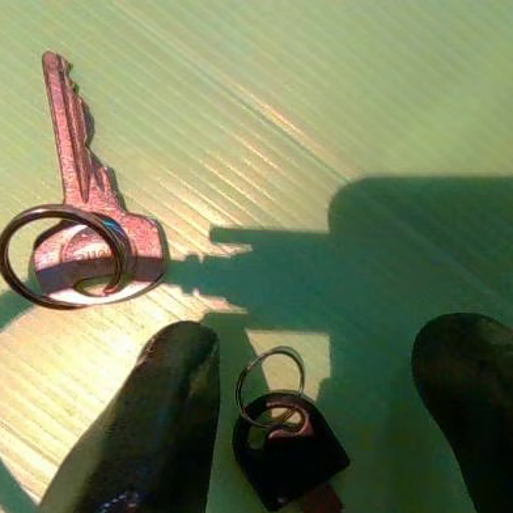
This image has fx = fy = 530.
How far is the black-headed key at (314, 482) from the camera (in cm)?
10.8
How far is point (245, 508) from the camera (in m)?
0.111
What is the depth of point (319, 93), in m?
0.112
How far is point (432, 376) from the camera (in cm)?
10.4
